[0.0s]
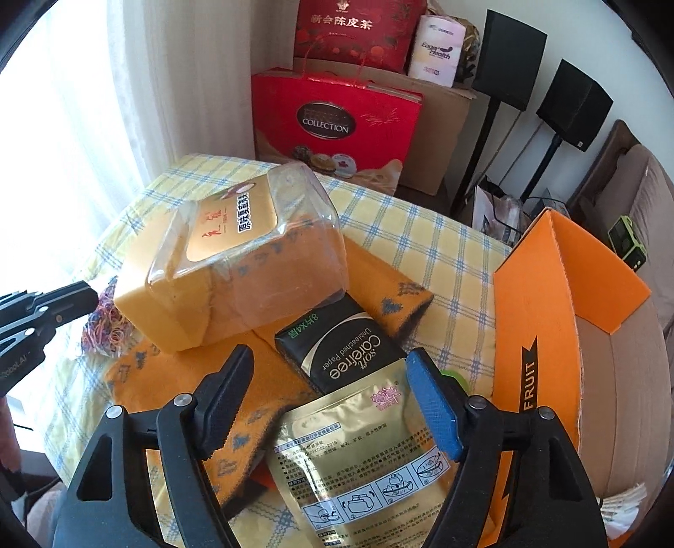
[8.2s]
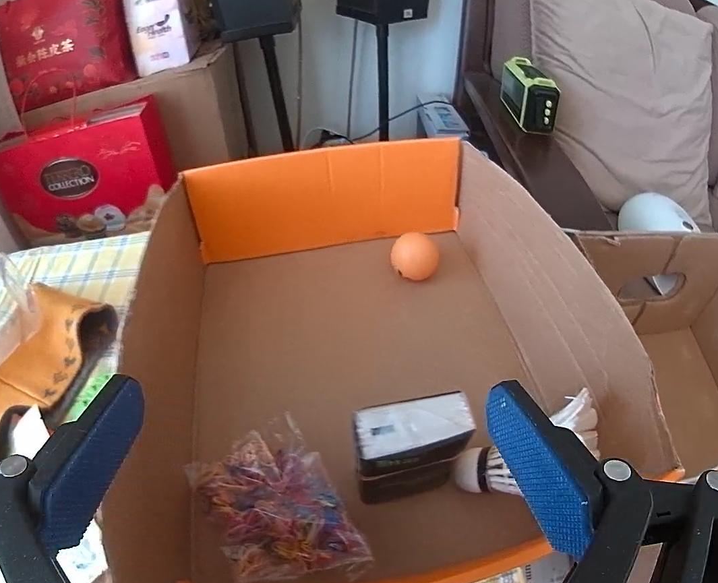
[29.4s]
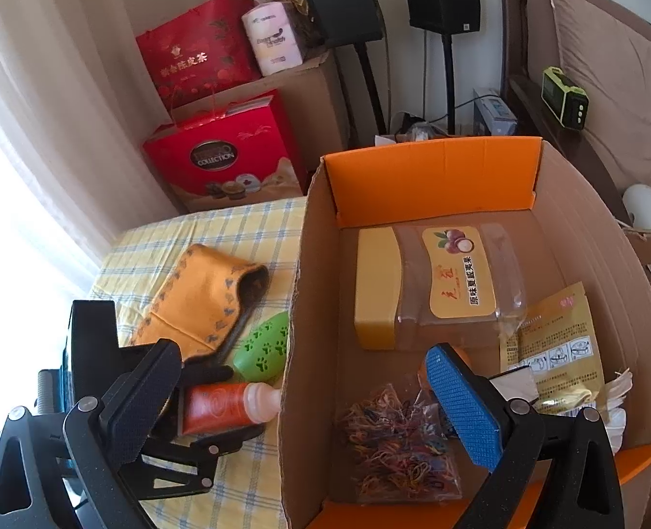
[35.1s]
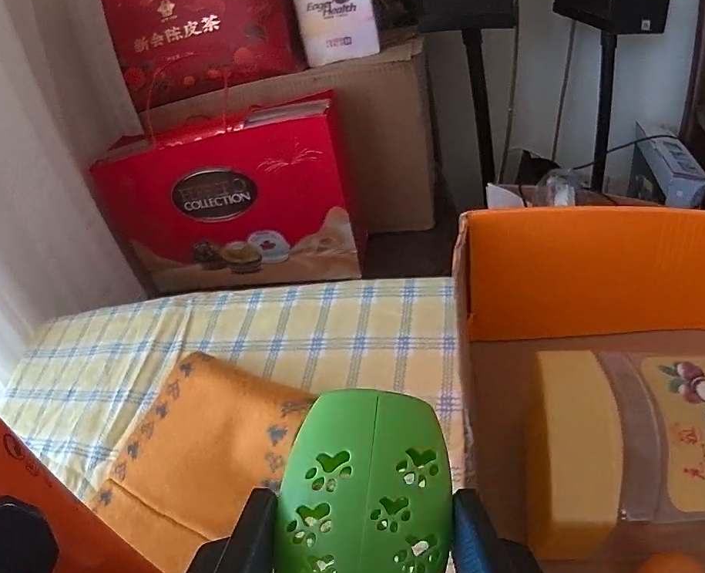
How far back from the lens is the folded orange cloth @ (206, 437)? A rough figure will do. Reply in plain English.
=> 10 inches from the camera.
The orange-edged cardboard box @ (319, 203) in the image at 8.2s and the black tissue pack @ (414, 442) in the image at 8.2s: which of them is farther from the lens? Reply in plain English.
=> The orange-edged cardboard box lies farther out.
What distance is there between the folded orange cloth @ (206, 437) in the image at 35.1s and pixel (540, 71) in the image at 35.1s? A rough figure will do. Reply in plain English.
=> Close to 33 inches.
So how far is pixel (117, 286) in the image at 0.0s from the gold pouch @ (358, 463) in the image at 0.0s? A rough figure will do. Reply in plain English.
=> They're about 6 inches apart.
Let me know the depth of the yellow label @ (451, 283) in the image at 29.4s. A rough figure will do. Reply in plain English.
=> About 8 inches from the camera.
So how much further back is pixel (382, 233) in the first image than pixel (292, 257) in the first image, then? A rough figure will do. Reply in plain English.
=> 5 inches, approximately.
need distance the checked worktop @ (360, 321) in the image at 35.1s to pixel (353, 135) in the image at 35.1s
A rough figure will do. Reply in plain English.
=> It's about 14 inches.
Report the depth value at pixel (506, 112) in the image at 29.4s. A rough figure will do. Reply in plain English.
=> 24 inches or so.
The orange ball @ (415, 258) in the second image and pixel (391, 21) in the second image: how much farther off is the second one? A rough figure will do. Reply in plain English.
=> By about 14 inches.
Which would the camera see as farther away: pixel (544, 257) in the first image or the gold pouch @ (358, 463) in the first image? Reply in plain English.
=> Pixel (544, 257) in the first image is further.
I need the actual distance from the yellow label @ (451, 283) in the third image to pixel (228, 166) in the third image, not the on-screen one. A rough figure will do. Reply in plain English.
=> The distance is about 21 inches.
